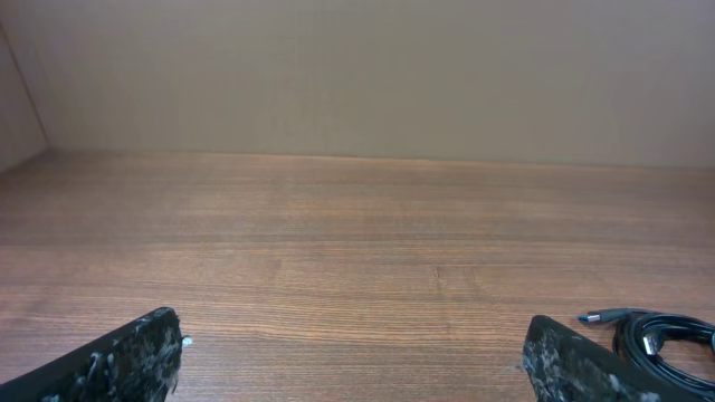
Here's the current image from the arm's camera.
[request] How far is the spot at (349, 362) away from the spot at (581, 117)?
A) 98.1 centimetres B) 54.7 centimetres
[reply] B
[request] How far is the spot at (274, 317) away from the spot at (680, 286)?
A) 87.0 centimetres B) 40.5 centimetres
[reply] B
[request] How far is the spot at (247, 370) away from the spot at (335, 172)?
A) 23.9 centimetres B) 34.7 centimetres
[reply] B
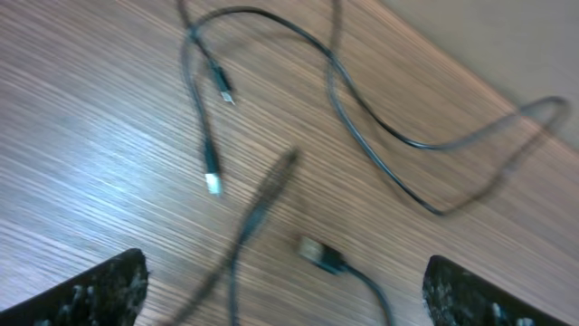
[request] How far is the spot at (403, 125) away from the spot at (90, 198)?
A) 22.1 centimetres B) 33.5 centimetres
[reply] A
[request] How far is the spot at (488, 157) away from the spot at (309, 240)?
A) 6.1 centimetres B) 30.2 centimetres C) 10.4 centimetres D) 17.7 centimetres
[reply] D
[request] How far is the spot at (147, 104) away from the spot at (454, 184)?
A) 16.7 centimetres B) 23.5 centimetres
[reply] B
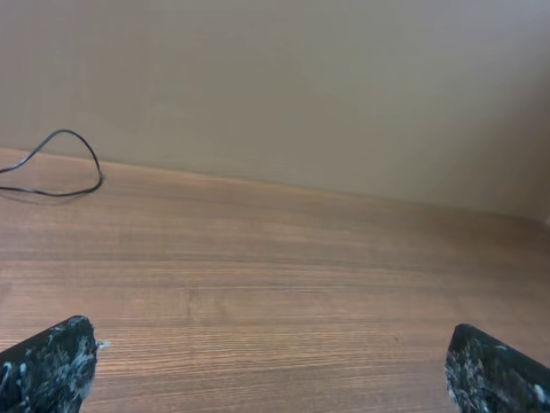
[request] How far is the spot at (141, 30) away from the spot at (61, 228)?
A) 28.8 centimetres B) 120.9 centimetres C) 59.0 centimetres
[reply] A
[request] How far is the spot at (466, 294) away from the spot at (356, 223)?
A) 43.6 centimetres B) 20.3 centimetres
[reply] B
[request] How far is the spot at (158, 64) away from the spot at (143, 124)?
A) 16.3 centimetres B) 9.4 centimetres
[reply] B
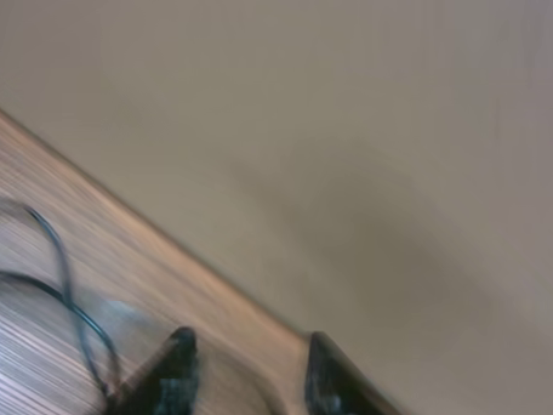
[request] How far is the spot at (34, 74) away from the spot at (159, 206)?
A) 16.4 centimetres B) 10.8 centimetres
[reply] B
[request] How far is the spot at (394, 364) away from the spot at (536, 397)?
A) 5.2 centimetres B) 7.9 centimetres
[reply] B
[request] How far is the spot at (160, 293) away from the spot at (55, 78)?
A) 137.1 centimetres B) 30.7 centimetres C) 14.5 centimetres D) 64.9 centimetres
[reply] C
